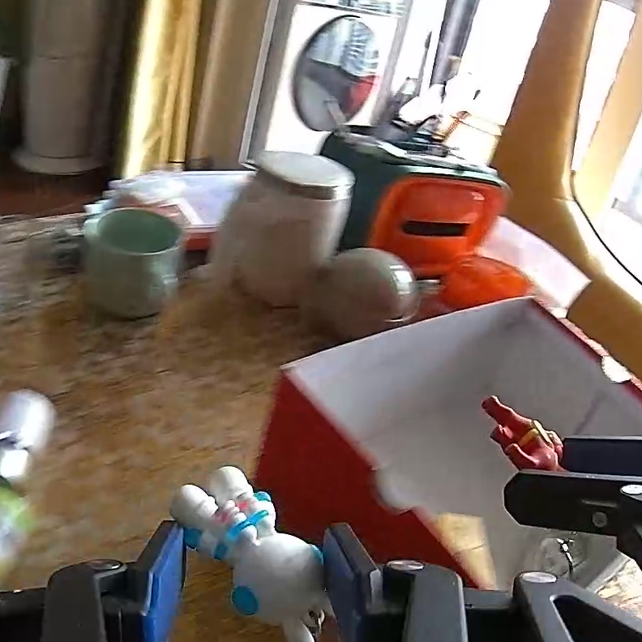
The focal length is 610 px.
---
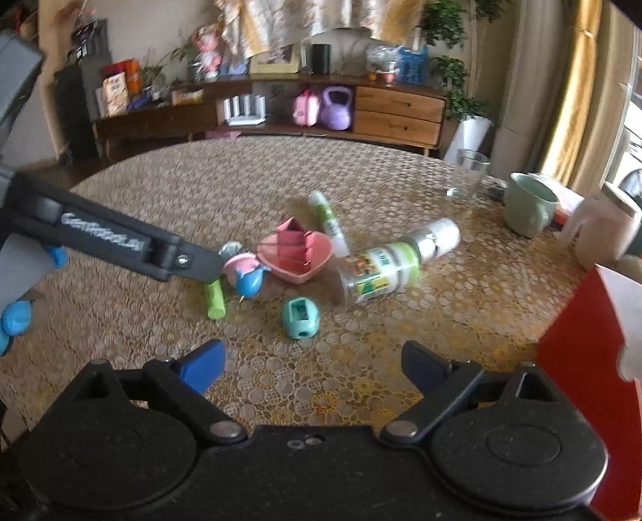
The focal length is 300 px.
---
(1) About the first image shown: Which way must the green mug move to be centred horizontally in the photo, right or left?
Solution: right
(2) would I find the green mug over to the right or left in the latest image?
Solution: right
